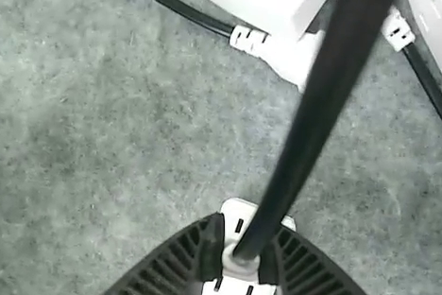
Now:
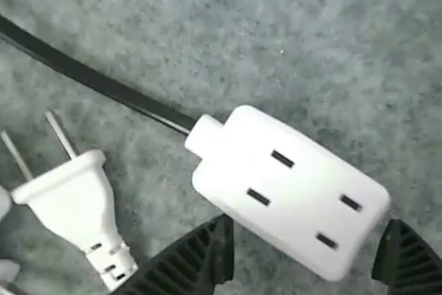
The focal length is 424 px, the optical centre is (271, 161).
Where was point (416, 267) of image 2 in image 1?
on the gripper
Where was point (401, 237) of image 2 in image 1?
on the gripper
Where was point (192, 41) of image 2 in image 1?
out of view
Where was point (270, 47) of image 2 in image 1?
out of view
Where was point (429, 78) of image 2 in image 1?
out of view
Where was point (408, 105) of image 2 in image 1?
out of view
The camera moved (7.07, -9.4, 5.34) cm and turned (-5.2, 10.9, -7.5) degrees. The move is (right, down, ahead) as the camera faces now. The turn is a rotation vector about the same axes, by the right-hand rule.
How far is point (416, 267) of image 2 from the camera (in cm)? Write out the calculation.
Match in image 1: it moves with the camera, so can't triangulate
Depth by eye ~ 10.5 cm
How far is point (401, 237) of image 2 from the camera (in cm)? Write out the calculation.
Match in image 1: it moves with the camera, so can't triangulate
Depth by eye ~ 11.7 cm
